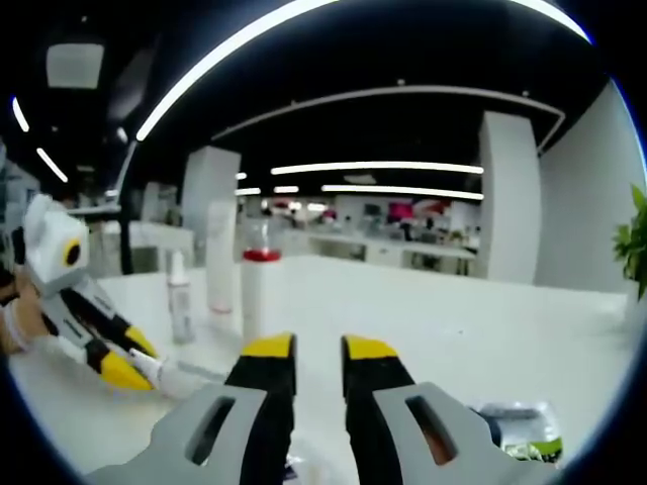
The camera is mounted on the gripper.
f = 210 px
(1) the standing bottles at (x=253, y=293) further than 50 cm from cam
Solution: No
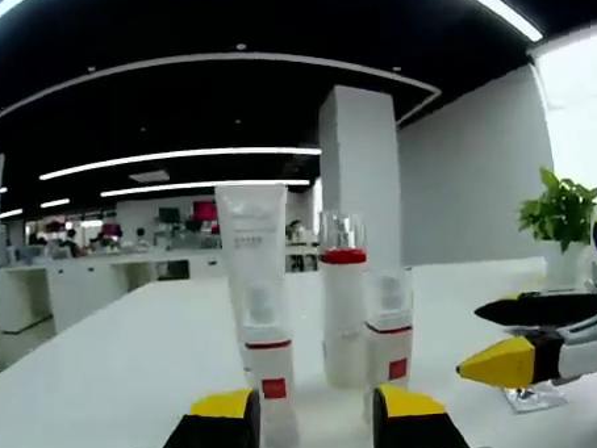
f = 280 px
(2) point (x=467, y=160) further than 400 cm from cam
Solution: No
